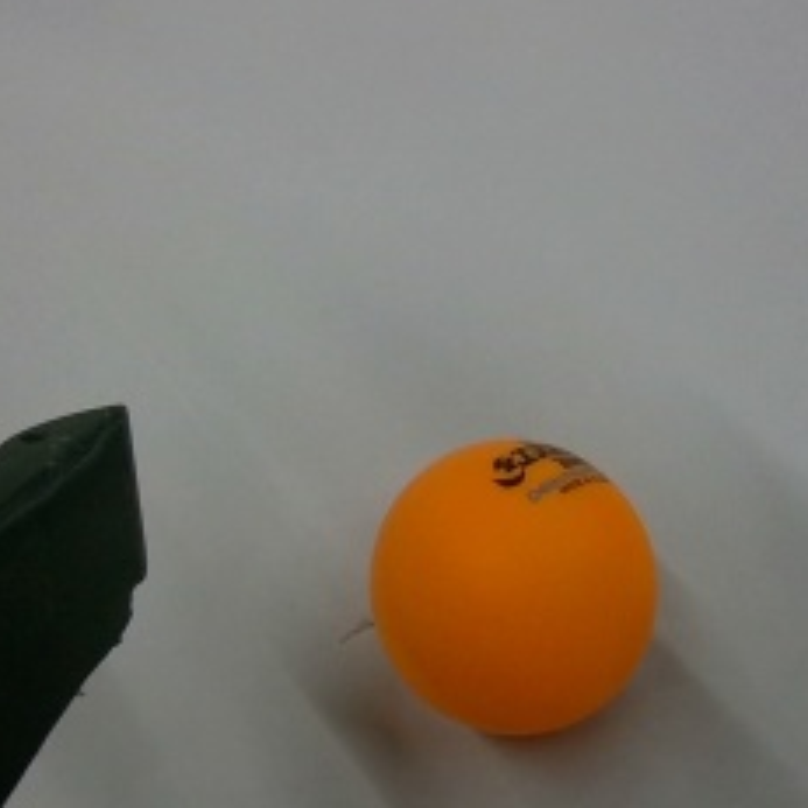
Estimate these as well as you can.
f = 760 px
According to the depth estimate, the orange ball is three inches from the camera.
